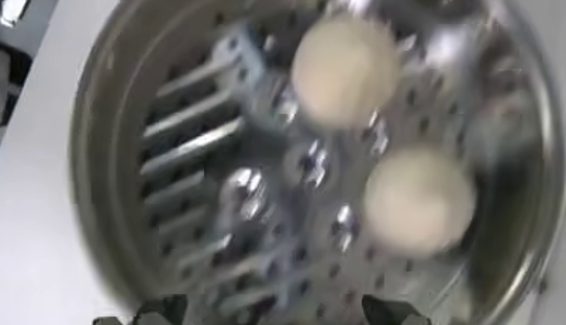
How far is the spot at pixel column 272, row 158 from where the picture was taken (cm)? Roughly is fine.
35

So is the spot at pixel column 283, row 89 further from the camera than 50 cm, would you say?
No

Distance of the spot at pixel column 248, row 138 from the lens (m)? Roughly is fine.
0.35

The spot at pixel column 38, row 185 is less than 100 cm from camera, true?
Yes

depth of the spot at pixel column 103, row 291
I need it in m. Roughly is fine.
0.46

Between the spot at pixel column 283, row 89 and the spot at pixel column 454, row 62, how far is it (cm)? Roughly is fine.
13

